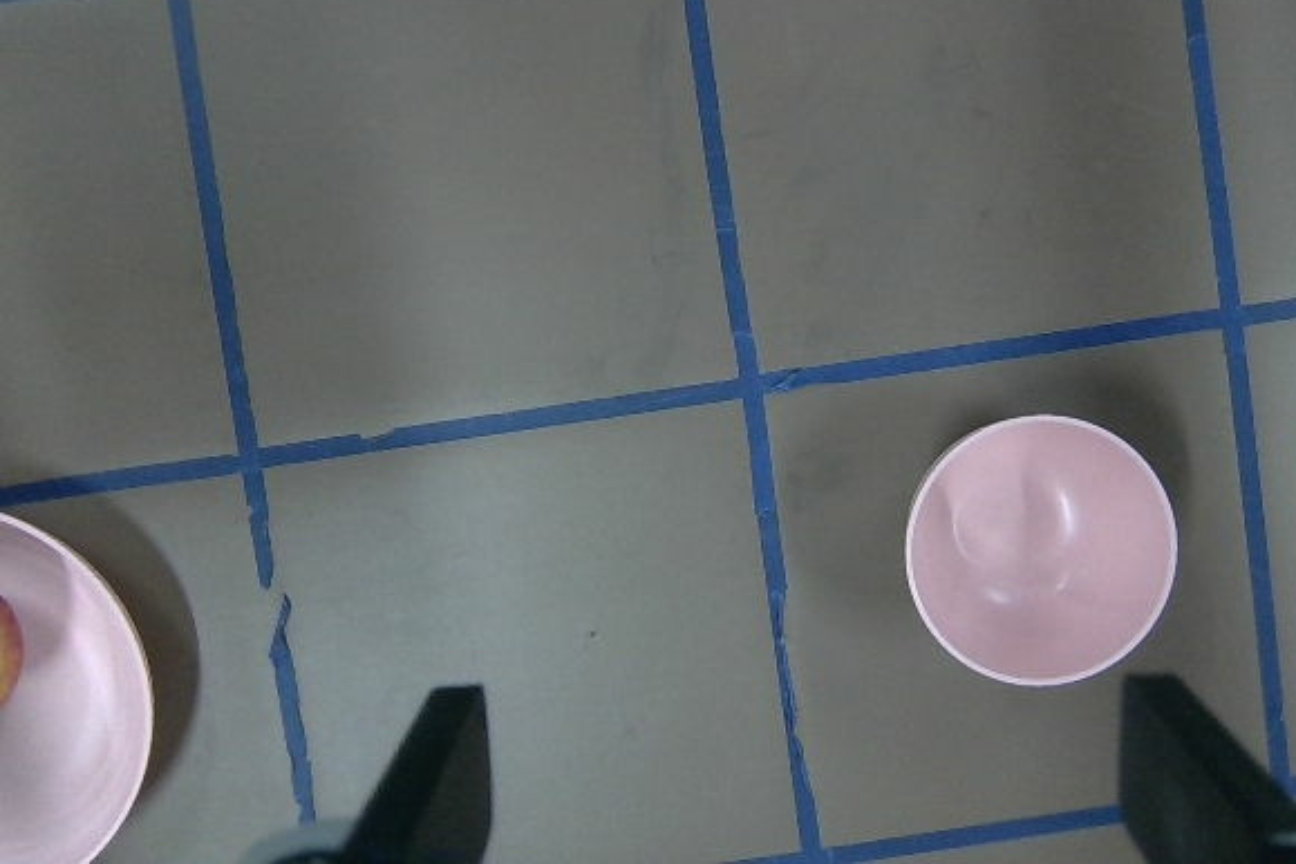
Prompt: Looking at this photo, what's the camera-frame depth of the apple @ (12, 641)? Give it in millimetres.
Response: Depth: 483 mm.

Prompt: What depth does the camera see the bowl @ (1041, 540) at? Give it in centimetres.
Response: Its depth is about 50.4 cm.

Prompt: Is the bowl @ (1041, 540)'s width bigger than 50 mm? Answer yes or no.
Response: Yes

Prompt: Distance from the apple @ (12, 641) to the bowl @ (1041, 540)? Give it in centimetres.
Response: I get 49.0 cm.

